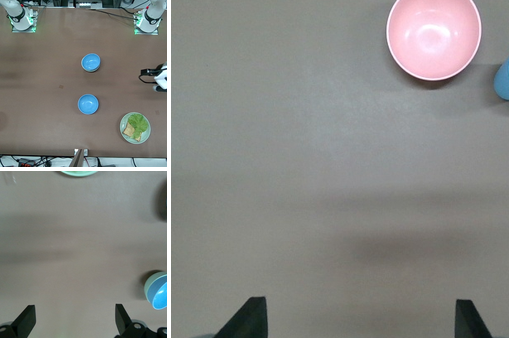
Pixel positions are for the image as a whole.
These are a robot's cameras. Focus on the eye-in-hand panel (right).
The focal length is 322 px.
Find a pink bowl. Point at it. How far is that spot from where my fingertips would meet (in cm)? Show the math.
Where the fingertips would meet: at (364, 305), depth ≈ 16.4 cm
Pink bowl: at (433, 32), depth ≈ 49.8 cm
Ahead = object depth - fingertip depth = 49.8 - 16.4 = 33.4 cm
Right of the fingertips ≈ 8.6 cm
Down from the fingertips ≈ -30.4 cm
Distance = √(ahead² + right² + down²) = √(33.4² + 8.6² + (-30.4)²) = 46.0 cm
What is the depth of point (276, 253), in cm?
56.3
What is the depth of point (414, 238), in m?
0.557
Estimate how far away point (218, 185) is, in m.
0.549
